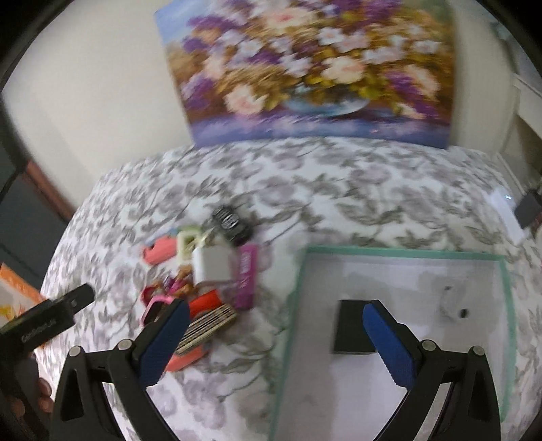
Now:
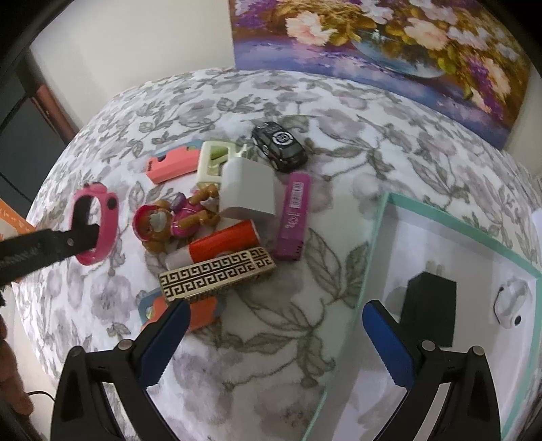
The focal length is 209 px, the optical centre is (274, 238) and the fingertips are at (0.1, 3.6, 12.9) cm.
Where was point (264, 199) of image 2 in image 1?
[222, 272]
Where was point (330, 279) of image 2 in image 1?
[275, 317]
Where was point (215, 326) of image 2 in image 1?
[206, 358]
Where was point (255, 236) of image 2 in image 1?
[219, 299]
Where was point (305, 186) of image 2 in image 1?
[252, 254]
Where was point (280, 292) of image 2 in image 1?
[244, 331]
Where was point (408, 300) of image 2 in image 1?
[335, 322]
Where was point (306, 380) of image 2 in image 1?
[271, 387]
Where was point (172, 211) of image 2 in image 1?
[166, 288]
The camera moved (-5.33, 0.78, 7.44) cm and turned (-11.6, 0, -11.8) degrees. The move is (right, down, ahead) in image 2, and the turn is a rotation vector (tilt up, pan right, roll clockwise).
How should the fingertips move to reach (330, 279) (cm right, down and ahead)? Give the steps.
In image 1: (275, 317)
Lens distortion: small
Corrected for the turn = (275, 317) rotated by (11.6, 0, 11.8) degrees = (264, 270)
Parallax in x = 264 − 330 = -66 px
Pixels from centre = 264 − 274 = -10 px
Depth = (focal length × move right − pixels from centre × move ahead) ÷ parallax = (209 × (-5.33) − (-10) × 7.44) ÷ (-66) = (-1113.97 − (-74.4)) ÷ (-66) = -1039.57 ÷ (-66) = 15.8 cm
Right of the camera ≈ 4.4 cm
Down from the camera ≈ 3.2 cm
Offset = (right, down, depth) − fingertips = (4.4, 3.2, 15.8) − (0.1, 3.6, 12.9) = (4.3, -0.4, 2.9) cm
Between the fingers? no
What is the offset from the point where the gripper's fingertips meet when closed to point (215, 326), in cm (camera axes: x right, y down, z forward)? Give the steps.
In image 1: (206, 358)
Lens distortion: too large to triangulate
Depth ≈ 14.4 cm
Right of the camera ≈ -4.5 cm
Down from the camera ≈ 6.6 cm
Offset = (right, down, depth) − fingertips = (-4.5, 6.6, 14.4) − (0.1, 3.6, 12.9) = (-4.6, 3.0, 1.5) cm
Between the fingers? no
